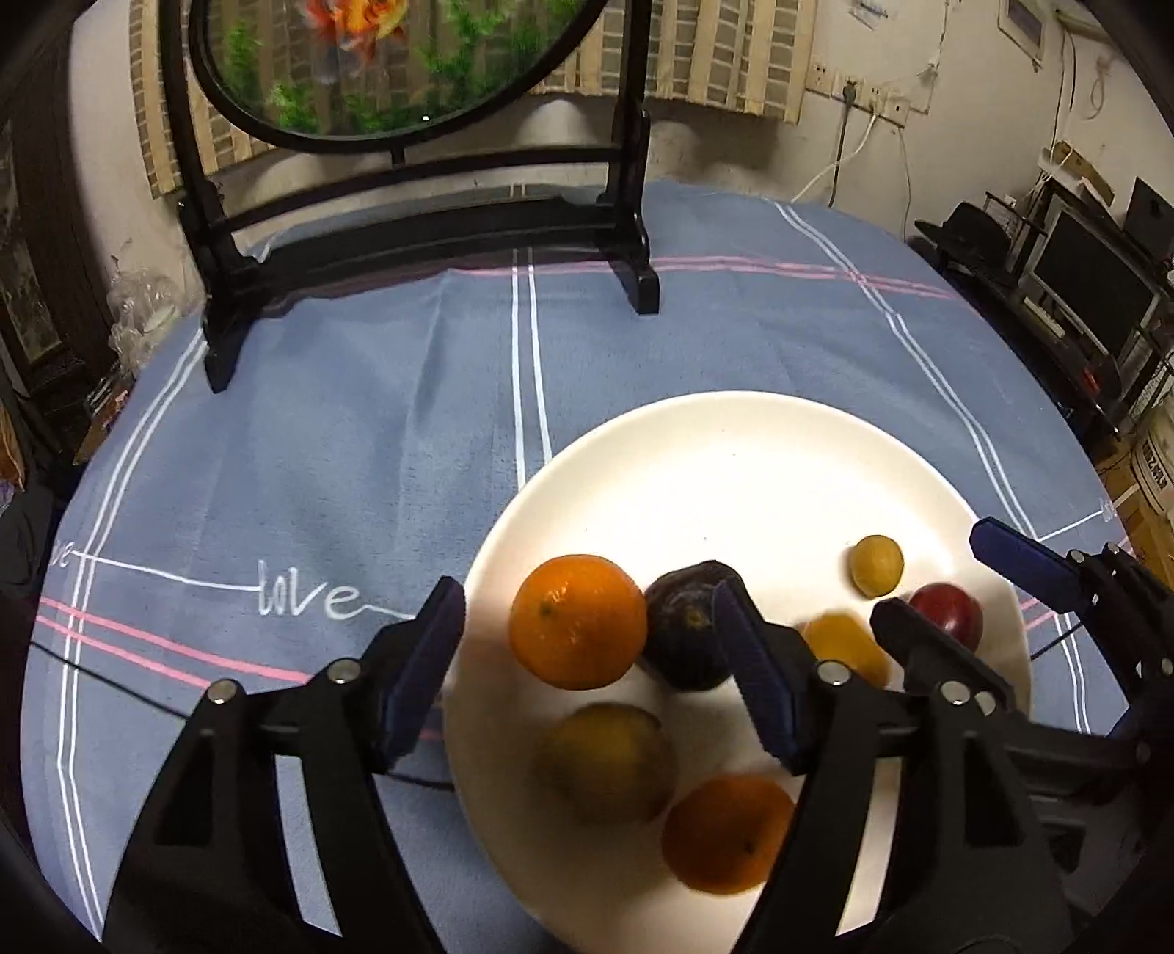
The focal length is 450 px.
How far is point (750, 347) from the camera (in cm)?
28.4
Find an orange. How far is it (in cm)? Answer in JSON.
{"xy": [577, 614], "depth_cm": 12.6}
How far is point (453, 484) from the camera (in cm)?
20.6
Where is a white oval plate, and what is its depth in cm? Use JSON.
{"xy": [768, 485], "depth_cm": 20.2}
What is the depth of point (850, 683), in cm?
6.7
